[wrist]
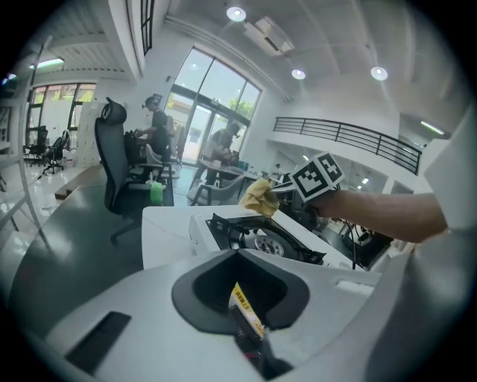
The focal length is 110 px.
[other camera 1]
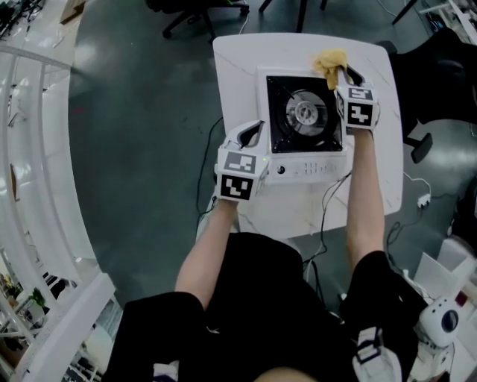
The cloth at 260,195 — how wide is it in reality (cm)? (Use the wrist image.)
11.4 cm
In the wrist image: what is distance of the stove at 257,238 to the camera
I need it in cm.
24.6 cm
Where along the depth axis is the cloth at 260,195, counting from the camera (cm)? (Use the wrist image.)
32.9 cm
